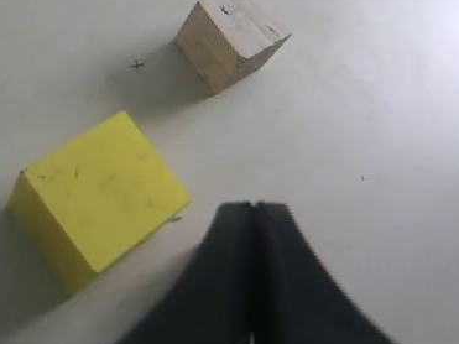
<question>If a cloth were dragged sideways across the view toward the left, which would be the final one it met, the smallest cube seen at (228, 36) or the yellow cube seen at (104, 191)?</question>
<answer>The yellow cube.</answer>
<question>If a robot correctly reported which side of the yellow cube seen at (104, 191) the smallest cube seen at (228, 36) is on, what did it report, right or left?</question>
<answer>Right.</answer>
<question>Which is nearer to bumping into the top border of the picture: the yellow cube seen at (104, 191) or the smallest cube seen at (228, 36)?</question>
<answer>The smallest cube.</answer>
